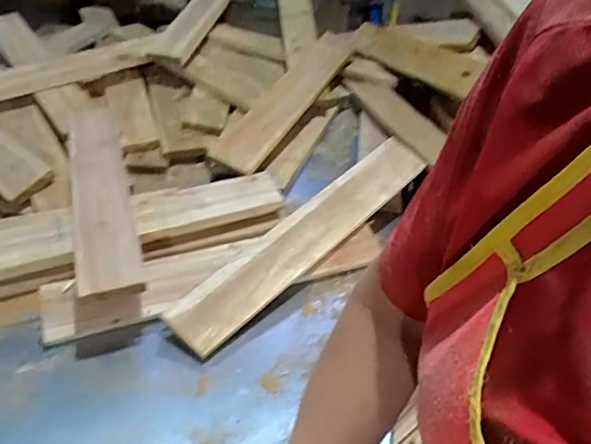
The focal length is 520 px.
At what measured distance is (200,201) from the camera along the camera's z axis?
822mm

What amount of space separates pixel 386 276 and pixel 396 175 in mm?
512

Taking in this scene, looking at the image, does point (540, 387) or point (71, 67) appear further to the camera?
point (71, 67)

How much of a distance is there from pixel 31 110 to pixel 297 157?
56.0 cm

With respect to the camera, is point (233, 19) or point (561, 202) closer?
point (561, 202)

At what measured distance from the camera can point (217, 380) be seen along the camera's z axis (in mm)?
669

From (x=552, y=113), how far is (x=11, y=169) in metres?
0.919

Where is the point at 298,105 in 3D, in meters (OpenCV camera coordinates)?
(0.005, -0.244, 1.095)

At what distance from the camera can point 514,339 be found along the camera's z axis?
246mm

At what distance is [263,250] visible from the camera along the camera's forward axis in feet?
2.538

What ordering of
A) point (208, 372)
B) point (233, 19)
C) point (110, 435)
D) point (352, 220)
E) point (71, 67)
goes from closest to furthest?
point (110, 435) < point (208, 372) < point (352, 220) < point (71, 67) < point (233, 19)

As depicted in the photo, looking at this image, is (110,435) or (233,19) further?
(233,19)

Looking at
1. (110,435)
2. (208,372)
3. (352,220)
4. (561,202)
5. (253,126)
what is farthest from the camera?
(253,126)

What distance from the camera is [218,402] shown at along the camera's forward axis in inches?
25.44

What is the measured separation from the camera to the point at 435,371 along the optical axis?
0.270 meters

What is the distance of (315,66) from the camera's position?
3.835 ft

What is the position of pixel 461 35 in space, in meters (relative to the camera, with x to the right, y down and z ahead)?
(0.353, -0.395, 1.106)

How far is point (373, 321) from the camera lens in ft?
1.352

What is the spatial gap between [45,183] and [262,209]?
1.245ft

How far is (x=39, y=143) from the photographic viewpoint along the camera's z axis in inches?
39.56

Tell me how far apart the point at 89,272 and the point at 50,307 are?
82mm

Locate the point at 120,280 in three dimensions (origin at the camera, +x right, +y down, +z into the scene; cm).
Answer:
(-23.8, 8.0, 70.8)

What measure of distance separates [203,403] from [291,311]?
182 millimetres
